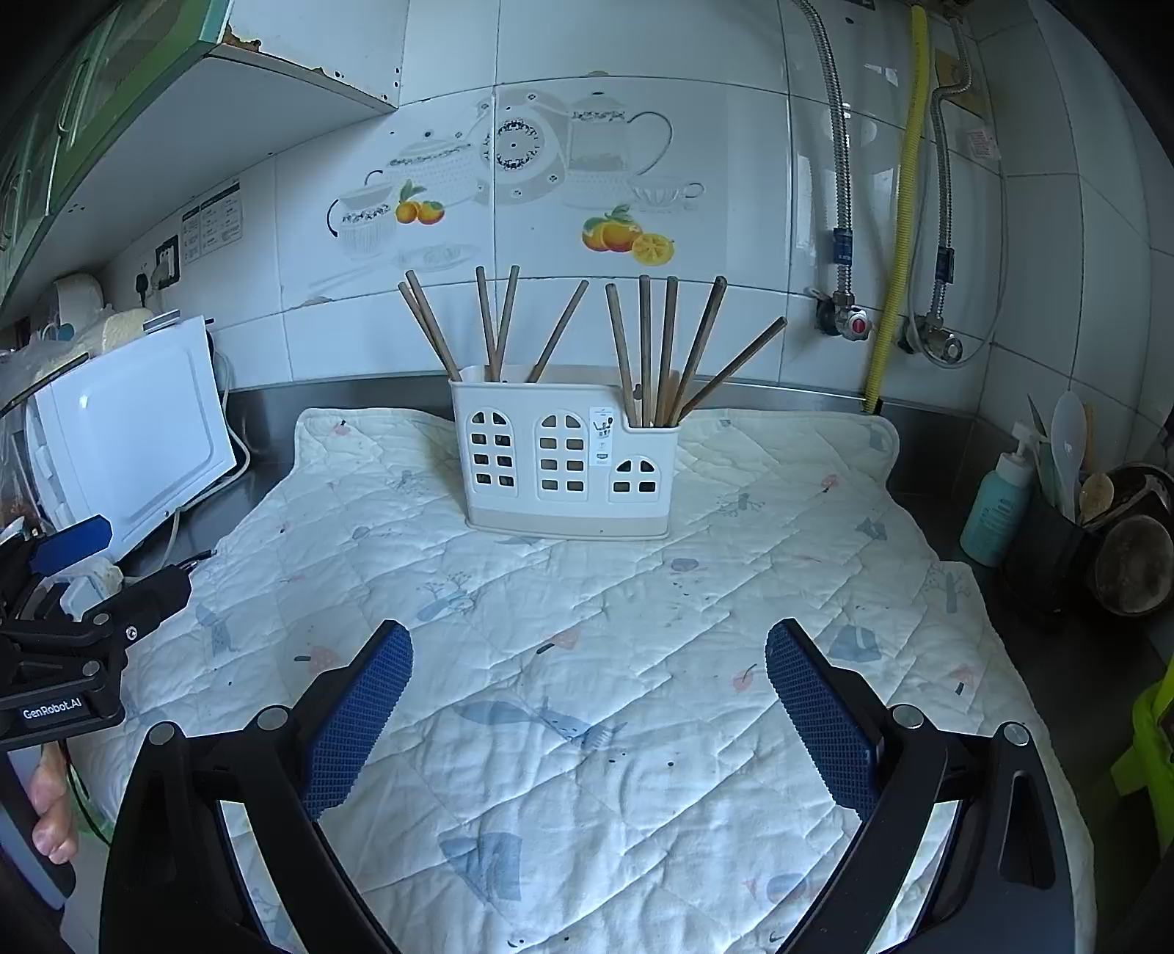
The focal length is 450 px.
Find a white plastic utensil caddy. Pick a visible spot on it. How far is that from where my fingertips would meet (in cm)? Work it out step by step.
Where the fingertips would meet: at (589, 624), depth ≈ 12.9 cm
White plastic utensil caddy: at (552, 459), depth ≈ 37.7 cm
Ahead = object depth - fingertip depth = 37.7 - 12.9 = 24.8 cm
Right of the fingertips ≈ -2.9 cm
Down from the fingertips ≈ -7.0 cm
Total distance = √(ahead² + right² + down²) = √(24.8² + (-2.9)² + (-7.0)²) = 25.9 cm
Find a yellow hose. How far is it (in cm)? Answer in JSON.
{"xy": [907, 183], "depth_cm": 29.1}
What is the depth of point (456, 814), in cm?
18.6
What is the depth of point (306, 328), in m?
0.51
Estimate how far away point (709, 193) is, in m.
0.39
